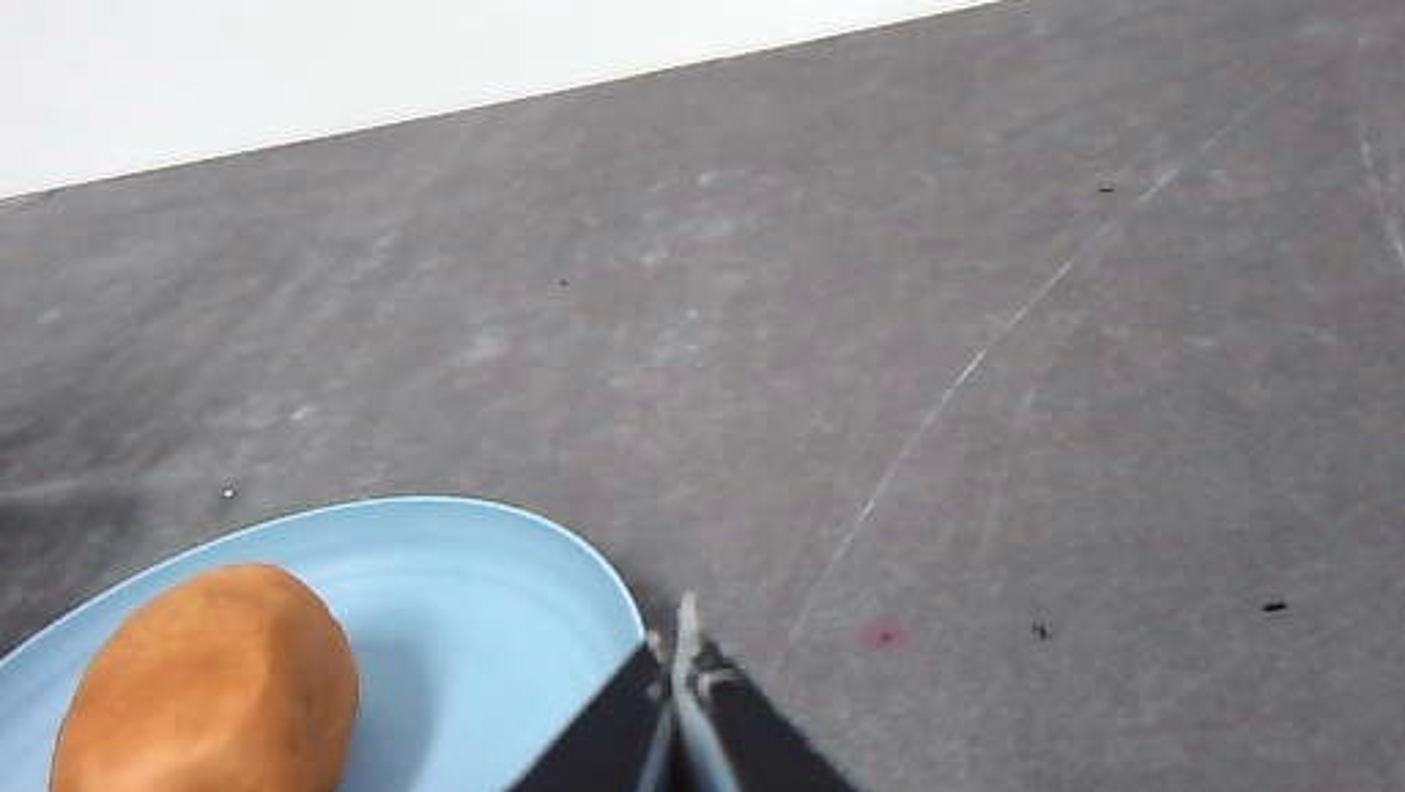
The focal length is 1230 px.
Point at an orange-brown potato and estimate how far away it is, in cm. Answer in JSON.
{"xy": [209, 719], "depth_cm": 25.5}
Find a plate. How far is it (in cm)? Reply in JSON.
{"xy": [483, 612], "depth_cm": 34.4}
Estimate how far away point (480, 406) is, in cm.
45.5
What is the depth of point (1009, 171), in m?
0.517
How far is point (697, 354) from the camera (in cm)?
45.1
